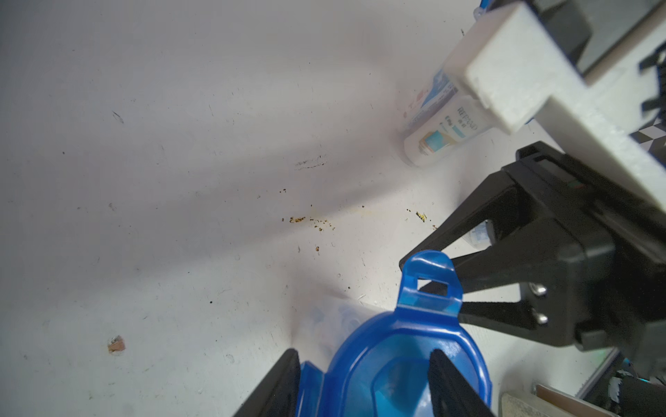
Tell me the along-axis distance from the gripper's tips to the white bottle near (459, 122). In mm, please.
159
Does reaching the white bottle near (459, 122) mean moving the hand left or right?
right
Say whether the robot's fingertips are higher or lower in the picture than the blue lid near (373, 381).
higher
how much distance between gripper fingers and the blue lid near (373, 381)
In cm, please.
1
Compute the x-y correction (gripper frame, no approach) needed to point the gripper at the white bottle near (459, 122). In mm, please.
right: 93, then up: 70
